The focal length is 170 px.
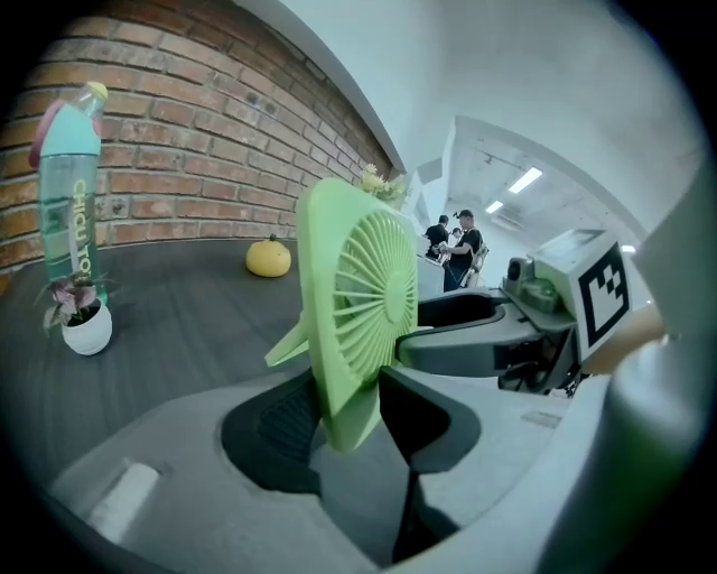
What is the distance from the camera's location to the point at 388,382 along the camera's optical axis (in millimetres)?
85

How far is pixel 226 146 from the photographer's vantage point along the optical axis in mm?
323

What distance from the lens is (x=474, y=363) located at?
0.283 feet

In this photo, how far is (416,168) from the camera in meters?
1.115

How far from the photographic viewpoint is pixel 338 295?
79 mm

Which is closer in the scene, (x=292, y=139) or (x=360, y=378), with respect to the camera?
(x=360, y=378)

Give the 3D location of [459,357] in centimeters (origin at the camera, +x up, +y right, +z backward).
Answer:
(-4.4, 6.4, -8.9)

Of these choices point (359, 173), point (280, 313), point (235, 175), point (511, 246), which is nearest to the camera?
point (280, 313)

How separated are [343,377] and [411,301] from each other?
0.079 metres

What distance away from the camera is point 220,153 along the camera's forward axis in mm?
319

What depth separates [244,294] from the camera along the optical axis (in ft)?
0.867

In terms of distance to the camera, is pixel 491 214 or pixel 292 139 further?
pixel 491 214

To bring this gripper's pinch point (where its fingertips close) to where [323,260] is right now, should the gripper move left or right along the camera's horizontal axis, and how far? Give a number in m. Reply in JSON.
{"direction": "left", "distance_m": 0.022}

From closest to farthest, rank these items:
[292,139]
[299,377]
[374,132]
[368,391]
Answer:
1. [299,377]
2. [368,391]
3. [292,139]
4. [374,132]

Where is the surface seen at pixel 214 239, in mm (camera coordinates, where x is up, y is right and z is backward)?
(139, -435, -428)

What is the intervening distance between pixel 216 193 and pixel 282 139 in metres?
0.289

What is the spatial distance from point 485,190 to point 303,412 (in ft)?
18.448

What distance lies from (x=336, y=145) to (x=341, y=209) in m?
0.842

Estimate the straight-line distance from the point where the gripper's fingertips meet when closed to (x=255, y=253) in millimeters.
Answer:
321

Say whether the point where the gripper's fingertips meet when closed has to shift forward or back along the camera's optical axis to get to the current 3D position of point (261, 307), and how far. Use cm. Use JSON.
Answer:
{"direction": "forward", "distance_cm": 14.1}

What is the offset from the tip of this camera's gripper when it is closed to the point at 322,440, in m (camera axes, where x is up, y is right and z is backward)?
(-0.085, -0.037, -0.007)

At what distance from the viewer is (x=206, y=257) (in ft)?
1.053

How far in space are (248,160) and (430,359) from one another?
644 millimetres

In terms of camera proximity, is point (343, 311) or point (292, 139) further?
point (292, 139)

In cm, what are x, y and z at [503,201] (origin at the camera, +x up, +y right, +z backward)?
(227.6, 407.1, -347.8)

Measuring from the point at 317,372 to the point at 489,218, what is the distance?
6.261 metres

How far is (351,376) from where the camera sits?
0.085 m
